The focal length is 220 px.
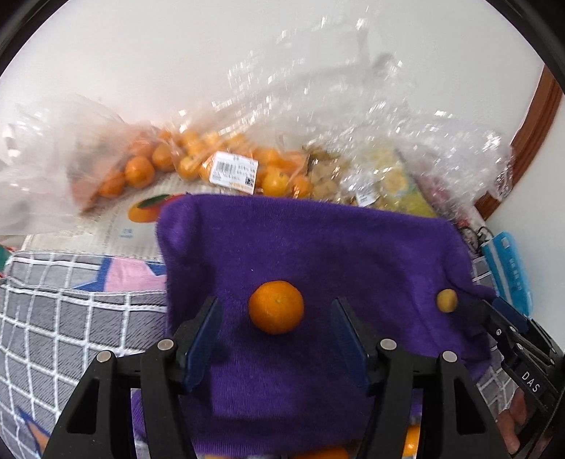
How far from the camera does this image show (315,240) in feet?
0.736

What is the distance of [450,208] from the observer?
0.263 m

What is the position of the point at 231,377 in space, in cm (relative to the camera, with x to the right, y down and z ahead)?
(-3.7, 10.9, 13.6)

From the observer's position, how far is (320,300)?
18.9cm

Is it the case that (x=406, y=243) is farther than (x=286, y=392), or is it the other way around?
(x=406, y=243)

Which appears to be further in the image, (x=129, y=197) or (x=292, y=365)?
(x=129, y=197)

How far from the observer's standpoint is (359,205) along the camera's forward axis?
250mm

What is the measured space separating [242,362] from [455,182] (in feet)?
1.071

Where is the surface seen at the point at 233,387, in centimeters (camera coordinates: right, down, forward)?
(-3.6, 11.5, 13.1)

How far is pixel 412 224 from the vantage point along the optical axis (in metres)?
0.243

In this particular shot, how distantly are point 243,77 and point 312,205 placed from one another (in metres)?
0.155

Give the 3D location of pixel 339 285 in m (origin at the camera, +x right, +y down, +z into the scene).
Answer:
(0.054, 0.053, 0.202)

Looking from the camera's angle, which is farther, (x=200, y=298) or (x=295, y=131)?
(x=295, y=131)

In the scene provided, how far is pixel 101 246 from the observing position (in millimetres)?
175

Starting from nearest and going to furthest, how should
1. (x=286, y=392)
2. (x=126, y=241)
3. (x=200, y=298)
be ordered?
(x=286, y=392)
(x=200, y=298)
(x=126, y=241)

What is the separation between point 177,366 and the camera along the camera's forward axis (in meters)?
0.062

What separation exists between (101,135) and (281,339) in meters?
0.242

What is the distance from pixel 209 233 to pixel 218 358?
0.106 meters

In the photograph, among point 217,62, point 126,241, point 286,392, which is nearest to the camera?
point 286,392

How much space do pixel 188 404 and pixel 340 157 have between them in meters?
0.288

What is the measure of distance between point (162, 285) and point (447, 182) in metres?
0.356

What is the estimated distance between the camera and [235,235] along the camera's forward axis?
20.1cm

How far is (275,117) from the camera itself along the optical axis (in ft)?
0.761
